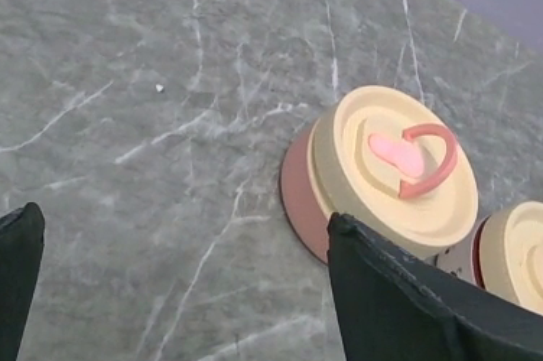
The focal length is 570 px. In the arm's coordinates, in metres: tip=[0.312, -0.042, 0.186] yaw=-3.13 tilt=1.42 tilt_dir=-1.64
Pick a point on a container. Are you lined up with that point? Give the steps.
Container: pixel (527, 253)
Spot straight below the gripper: (36, 340)
Error right in the picture ~ 0.311 m
Error up in the picture ~ 0.079 m
Picture right, in the arm's axes = (cos(yaw), sin(yaw)) = (cos(-3.13), sin(-3.13)) = (-1.000, -0.012)
Picture up, in the arm's axes = (-sin(yaw), cos(yaw)) = (0.012, -1.000)
Move = error right * picture right + error up * picture up = 0.311 * (-1.000, -0.012) + 0.079 * (0.012, -1.000) = (-0.310, -0.083) m
New position = tip + move = (0.312, -0.042) + (-0.310, -0.083) = (0.002, -0.125) m
Distance to move = sqrt((-0.310)**2 + (-0.083)**2) = 0.321 m
Lined up (within 0.02 m)? 0.321 >= 0.02, so no
